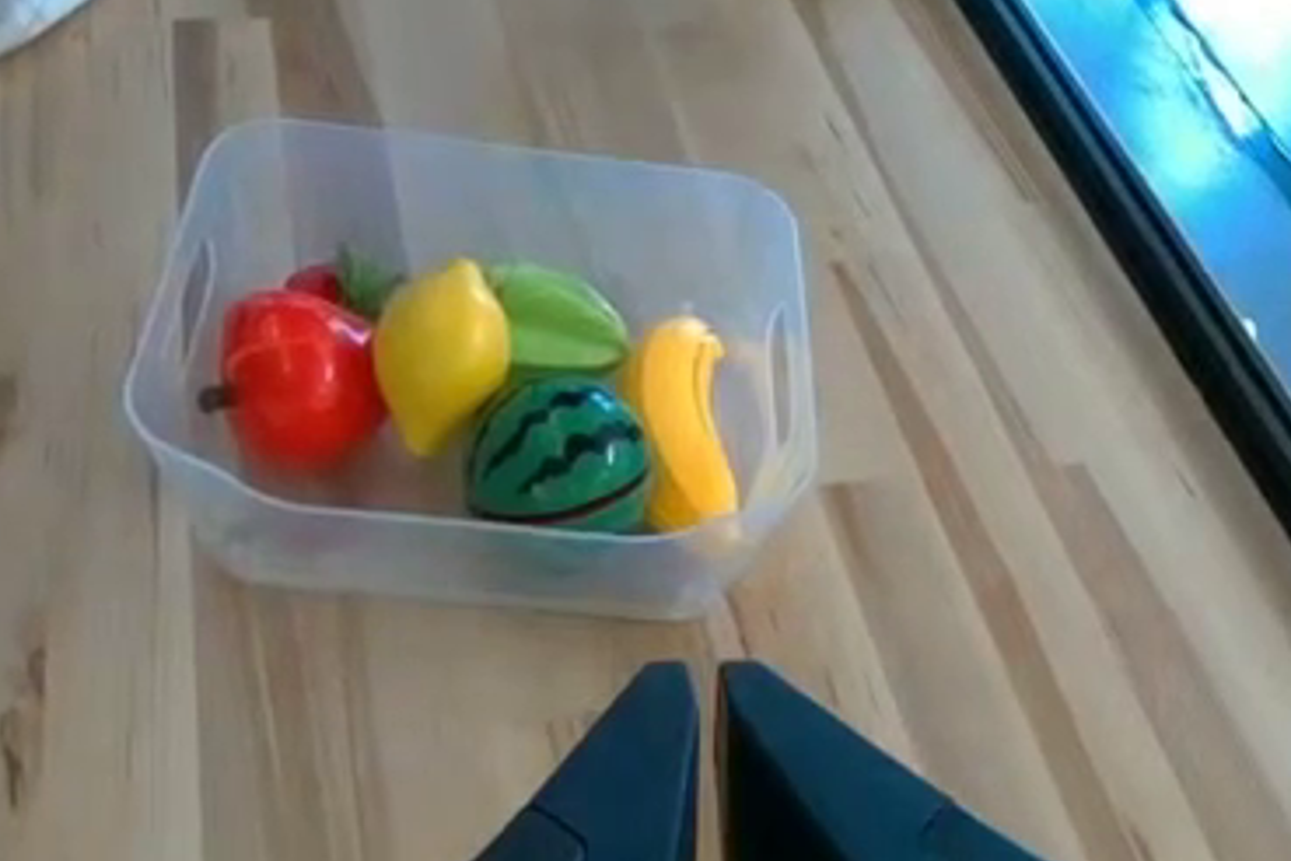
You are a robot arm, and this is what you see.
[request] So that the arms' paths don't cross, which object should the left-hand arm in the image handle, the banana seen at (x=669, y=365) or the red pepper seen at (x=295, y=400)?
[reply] the red pepper
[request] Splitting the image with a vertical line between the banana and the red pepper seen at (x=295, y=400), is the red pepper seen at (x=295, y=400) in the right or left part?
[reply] left
